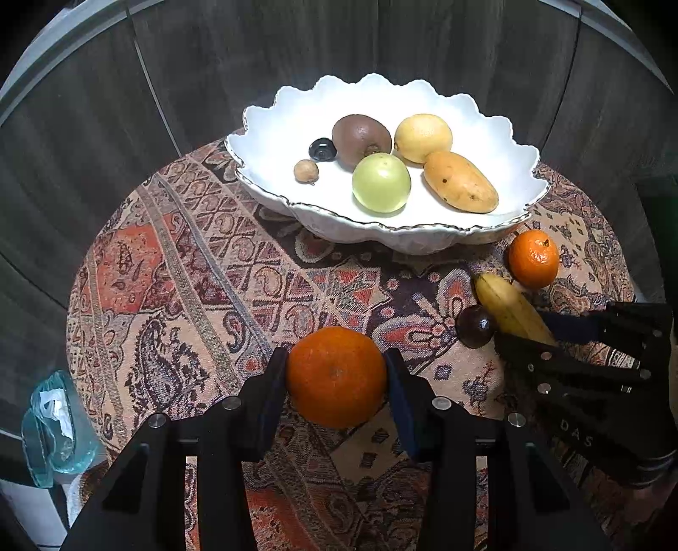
**farther from camera: the spot at pixel (197, 200) or the spot at pixel (502, 390)?**
The spot at pixel (197, 200)

**The spot at pixel (439, 234) vs the spot at pixel (209, 254): is the first one nearer the camera? Answer yes or no.**
Yes

**camera to the spot at pixel (203, 134) distance pls**
35.3 centimetres

**From this vantage point, how far off is the spot at pixel (339, 401)?**
9.1 centimetres

**How much distance separates the camera from the spot at pixel (505, 250)?**
19.9 centimetres

